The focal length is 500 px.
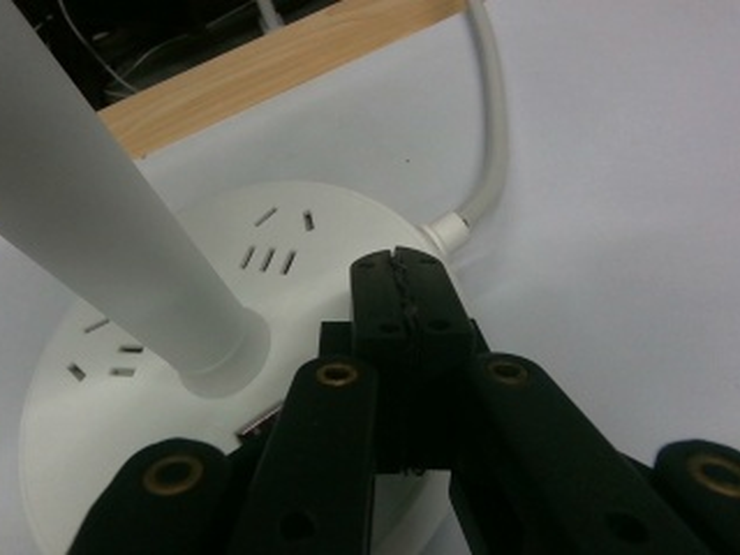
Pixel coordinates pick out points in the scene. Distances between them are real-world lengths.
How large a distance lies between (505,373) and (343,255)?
0.062 meters

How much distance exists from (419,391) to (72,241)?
0.190 ft

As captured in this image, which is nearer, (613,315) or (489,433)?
(489,433)

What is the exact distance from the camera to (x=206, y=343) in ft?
0.338

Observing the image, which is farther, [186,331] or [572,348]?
[572,348]

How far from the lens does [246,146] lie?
0.213m

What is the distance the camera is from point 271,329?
121 millimetres

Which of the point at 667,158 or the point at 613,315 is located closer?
the point at 613,315

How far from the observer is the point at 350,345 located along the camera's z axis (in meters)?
0.090

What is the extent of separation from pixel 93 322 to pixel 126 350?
0.056ft

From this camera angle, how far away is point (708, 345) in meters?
0.128

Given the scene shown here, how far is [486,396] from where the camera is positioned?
0.069m

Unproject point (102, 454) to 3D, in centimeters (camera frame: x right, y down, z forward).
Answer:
(-6.2, 4.1, 11.2)

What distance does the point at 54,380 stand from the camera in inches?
5.03

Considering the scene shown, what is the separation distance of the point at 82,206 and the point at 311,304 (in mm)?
61

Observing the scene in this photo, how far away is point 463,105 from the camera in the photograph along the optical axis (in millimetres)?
196

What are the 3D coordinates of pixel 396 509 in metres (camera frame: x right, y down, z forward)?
(0.004, 0.038, 0.081)

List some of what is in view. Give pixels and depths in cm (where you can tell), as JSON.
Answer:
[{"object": "thick white stem", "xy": [49, 174], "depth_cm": 6.5}, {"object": "white cable", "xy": [489, 139]}]
